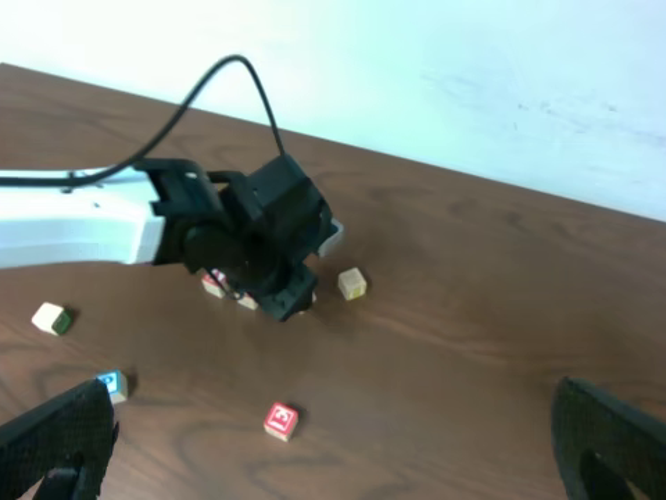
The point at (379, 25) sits 70.6 centimetres from the camera.
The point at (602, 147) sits 72.5 centimetres from the camera.
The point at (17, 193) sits 27.6 centimetres from the camera.
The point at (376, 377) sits 59.0 centimetres from the camera.
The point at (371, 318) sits 64.2 centimetres from the camera.
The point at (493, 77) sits 70.3 centimetres from the camera.
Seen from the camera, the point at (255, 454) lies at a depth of 53.1 centimetres.
